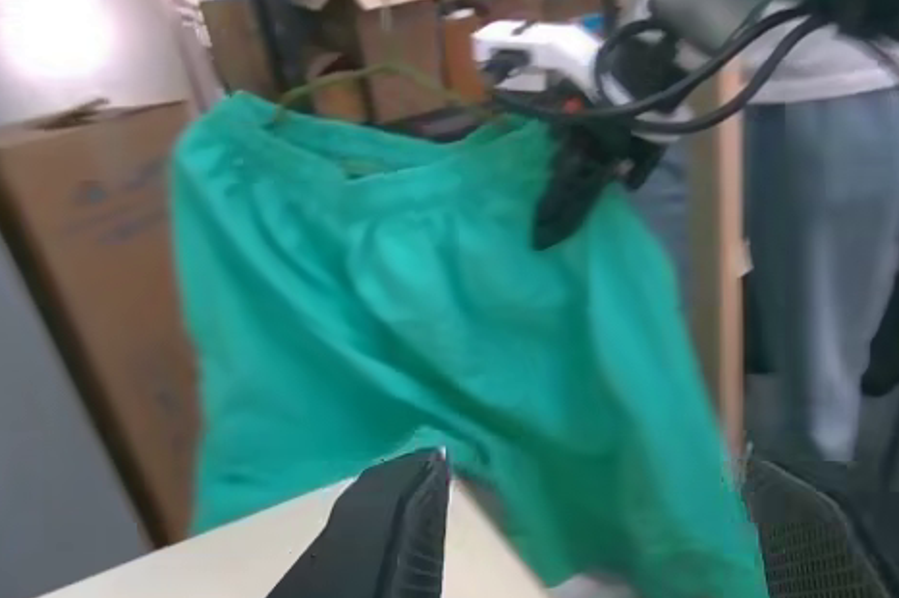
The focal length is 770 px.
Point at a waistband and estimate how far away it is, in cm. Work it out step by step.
Pixel: (313, 153)
Endpoints: (184, 140), (547, 175)
Span in the image = √((547 - 184)² + (175 - 140)²) = 365 px
Physical span ≈ 24.4 cm
Distance from the camera = focal length · physical span / span in the image = 770 · 24.4 / 365 = 51.5 cm
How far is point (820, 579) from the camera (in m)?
0.081
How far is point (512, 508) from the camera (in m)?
0.567
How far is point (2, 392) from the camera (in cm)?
90.9
